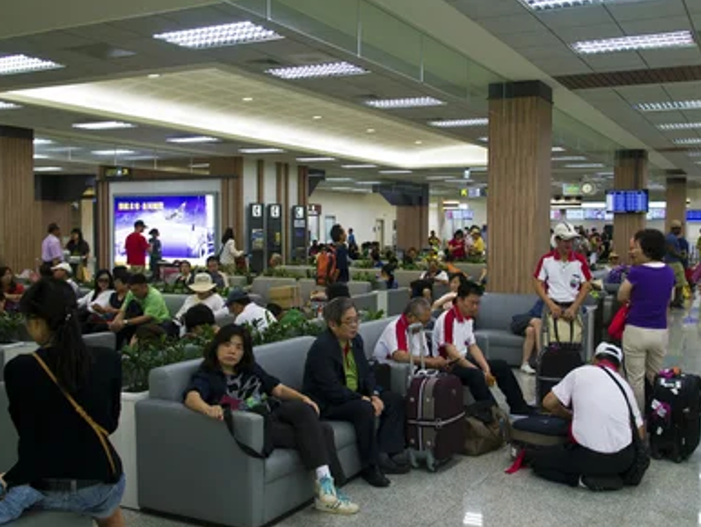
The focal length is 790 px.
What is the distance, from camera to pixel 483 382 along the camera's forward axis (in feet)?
19.5

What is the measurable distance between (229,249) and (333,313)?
11.3 metres

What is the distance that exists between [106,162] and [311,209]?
10098 mm

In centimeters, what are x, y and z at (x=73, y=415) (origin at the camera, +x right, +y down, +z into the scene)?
(-103, 57, 300)

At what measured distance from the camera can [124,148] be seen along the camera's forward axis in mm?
18261

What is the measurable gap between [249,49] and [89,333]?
131 inches

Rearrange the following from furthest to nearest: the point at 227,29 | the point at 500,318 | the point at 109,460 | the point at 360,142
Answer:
the point at 360,142
the point at 500,318
the point at 227,29
the point at 109,460

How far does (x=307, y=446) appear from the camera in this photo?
176 inches

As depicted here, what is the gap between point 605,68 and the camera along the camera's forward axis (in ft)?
32.0

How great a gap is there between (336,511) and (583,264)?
4.47m

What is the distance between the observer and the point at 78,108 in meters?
12.9

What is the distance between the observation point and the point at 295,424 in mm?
4537

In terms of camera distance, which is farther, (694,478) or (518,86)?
(518,86)

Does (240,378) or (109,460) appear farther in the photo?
(240,378)

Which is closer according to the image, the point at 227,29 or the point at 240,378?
the point at 240,378

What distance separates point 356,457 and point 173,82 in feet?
31.1

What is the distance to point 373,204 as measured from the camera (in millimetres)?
41992

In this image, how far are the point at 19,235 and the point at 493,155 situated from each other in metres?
8.87

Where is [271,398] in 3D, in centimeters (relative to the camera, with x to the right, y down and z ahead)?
(-46, 80, 469)

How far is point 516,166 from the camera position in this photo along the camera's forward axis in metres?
10.6

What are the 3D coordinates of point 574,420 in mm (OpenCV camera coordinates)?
(1391, 974, 4841)

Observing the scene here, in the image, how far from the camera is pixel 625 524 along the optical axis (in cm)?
435

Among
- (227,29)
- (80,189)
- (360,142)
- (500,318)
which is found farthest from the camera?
(80,189)
